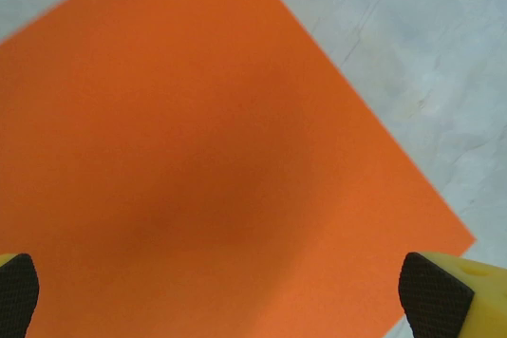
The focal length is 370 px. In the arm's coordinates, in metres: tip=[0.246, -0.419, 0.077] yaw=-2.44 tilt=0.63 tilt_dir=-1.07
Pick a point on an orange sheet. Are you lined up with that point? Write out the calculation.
Orange sheet: at (210, 201)
Going straight down, the gripper lands at: (196, 244)
Offset right in the image ≈ 0.006 m
Offset up in the image ≈ 0.016 m
Image right, in the arm's axes = (cos(yaw), sin(yaw)) = (cos(-2.44), sin(-2.44)) = (-0.764, -0.645)
Image up, in the arm's axes = (-sin(yaw), cos(yaw)) = (0.645, -0.764)
Move = offset right × image right + offset up × image up = 0.006 × (-0.764, -0.645) + 0.016 × (0.645, -0.764) = (0.006, -0.016) m
New position = tip + move = (0.246, -0.419) + (0.006, -0.016) = (0.252, -0.435) m
Distance to move = √(0.006² + (-0.016)²) = 0.017 m
Lined up (within 0.02 m)? 0.017 < 0.02, so yes
